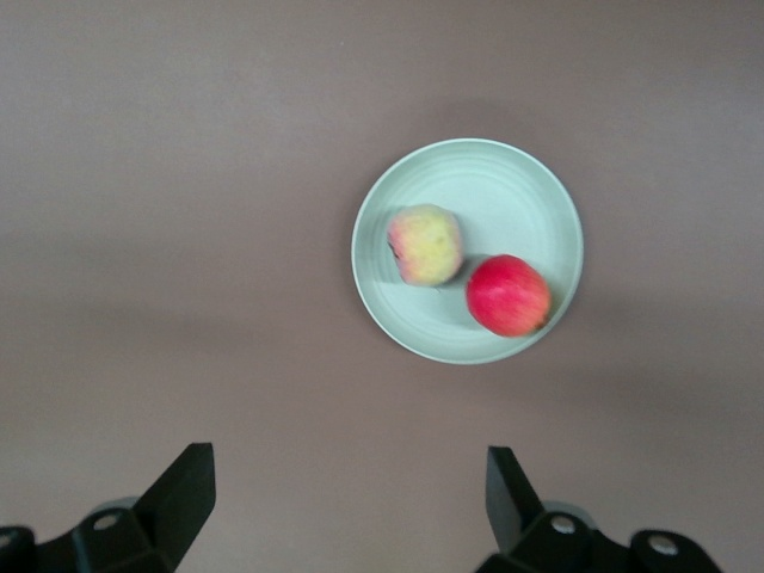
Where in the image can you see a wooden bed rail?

I'd need a view that shows the wooden bed rail, and this one doesn't.

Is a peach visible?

Yep.

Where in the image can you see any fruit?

[509, 296]

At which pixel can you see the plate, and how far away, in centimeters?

[513, 179], 45.3 centimeters

